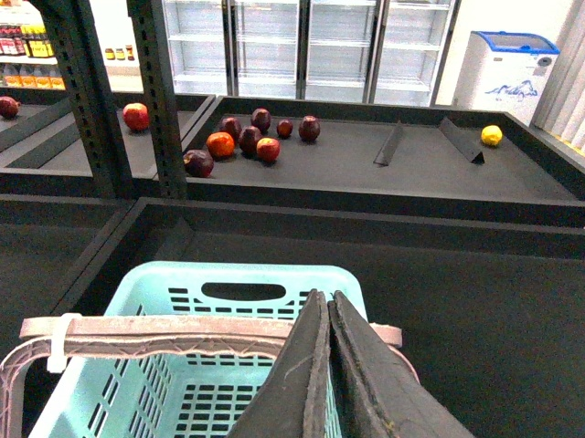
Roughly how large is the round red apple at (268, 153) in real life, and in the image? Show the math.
Physical size ≈ 7.8 cm
Edge pixels: (268, 138), (268, 162)
Size in pixels = 162 − 138 = 24 px
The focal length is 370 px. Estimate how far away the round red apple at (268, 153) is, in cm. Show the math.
Depth = focal length × physical size ÷ size in pixels = 370 × 7.8 ÷ 24 = 120.2 cm
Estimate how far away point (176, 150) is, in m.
0.78
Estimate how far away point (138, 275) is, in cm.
45.0
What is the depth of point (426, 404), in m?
0.06
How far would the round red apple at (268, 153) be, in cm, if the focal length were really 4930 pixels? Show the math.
Depth = focal length × physical size ÷ size in pixels = 4930 × 7.8 ÷ 24 = 1602.2 cm
